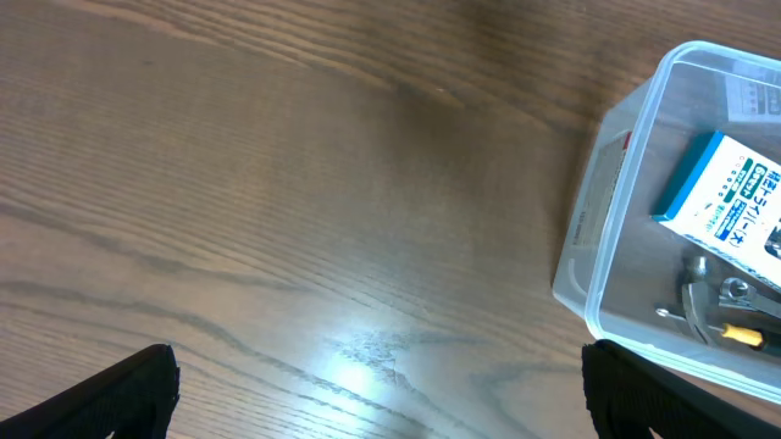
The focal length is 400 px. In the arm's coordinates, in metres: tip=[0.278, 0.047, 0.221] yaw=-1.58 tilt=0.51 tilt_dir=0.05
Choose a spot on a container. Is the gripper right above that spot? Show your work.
Container: at (712, 92)
Where the gripper would land: (400, 277)
Offset right in the image: about 0.216 m
Offset up in the image: about 0.135 m
Image right, in the arm's axes = (cos(yaw), sin(yaw)) = (cos(-1.58), sin(-1.58)) = (-0.009, -1.000)
Image up, in the arm's axes = (-sin(yaw), cos(yaw)) = (1.000, -0.009)
Move = offset right * image right + offset up * image up = 0.216 * (-0.009, -1.000) + 0.135 * (1.000, -0.009) = (0.133, -0.217) m
New position = tip + move = (0.278, 0.047) + (0.133, -0.217) = (0.411, -0.170) m
Length of the move = sqrt(0.133^2 + (-0.217)^2) = 0.255 m
Lined up (within 0.02 m)? 0.255 >= 0.02, so no
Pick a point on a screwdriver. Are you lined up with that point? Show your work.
Screwdriver: at (758, 343)
Where the gripper would land: (400, 277)
Offset right in the image: about 0.280 m
Offset up in the image: about -0.047 m
Image right, in the arm's axes = (cos(yaw), sin(yaw)) = (cos(-1.58), sin(-1.58)) = (-0.009, -1.000)
Image up, in the arm's axes = (-sin(yaw), cos(yaw)) = (1.000, -0.009)
Move = offset right * image right + offset up * image up = 0.280 * (-0.009, -1.000) + (-0.047) * (1.000, -0.009) = (-0.050, -0.280) m
New position = tip + move = (0.278, 0.047) + (-0.050, -0.280) = (0.228, -0.233) m
Length of the move = sqrt((-0.050)^2 + (-0.280)^2) = 0.284 m
Lined up (within 0.02 m)? 0.284 >= 0.02, so no
